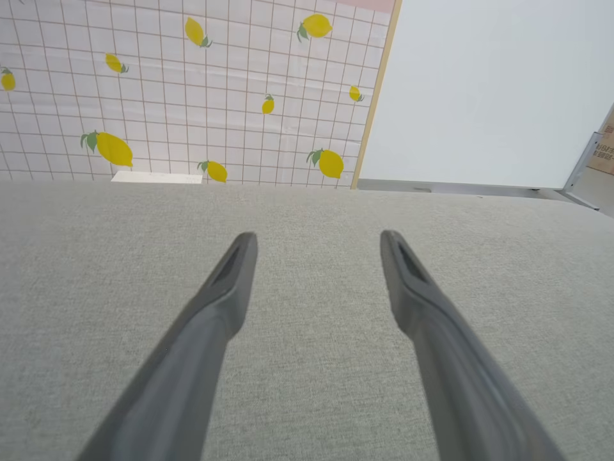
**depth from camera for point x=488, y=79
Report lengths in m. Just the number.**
1.077

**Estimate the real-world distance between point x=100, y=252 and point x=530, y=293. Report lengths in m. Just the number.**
0.381

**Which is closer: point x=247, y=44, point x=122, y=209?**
point x=122, y=209

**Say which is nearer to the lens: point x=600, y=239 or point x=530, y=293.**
point x=530, y=293

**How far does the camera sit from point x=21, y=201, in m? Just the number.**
0.300

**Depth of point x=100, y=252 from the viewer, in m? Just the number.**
0.250

